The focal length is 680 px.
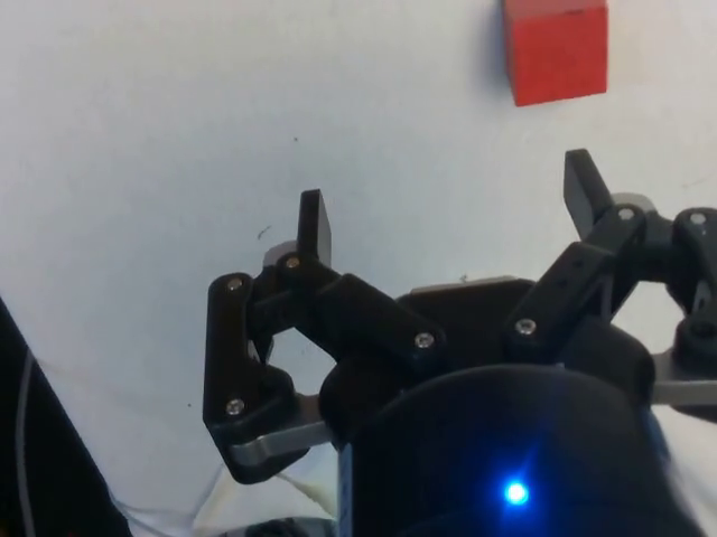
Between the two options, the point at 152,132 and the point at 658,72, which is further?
the point at 152,132

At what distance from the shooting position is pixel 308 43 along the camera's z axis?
41.3 cm

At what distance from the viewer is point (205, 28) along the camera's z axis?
41.3cm

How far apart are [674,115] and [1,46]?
0.423m

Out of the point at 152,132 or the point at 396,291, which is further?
the point at 396,291

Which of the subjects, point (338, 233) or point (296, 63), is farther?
point (338, 233)

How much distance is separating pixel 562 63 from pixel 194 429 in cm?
47.2

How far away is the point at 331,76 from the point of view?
0.426 m

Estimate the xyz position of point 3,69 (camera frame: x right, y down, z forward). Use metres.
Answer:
(-0.228, -0.135, 0.439)

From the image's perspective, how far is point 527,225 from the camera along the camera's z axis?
484 millimetres

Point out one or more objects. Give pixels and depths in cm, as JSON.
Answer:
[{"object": "cube", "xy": [555, 45], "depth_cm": 35.5}]

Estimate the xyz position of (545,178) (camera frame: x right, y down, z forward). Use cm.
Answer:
(12.4, -6.9, 46.0)

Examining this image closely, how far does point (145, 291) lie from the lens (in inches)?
21.58

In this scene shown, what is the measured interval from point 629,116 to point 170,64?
11.35 inches

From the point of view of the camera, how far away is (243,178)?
0.476 meters

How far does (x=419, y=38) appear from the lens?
0.407 m

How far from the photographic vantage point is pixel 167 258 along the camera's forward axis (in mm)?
526

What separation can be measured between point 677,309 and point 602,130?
172 mm
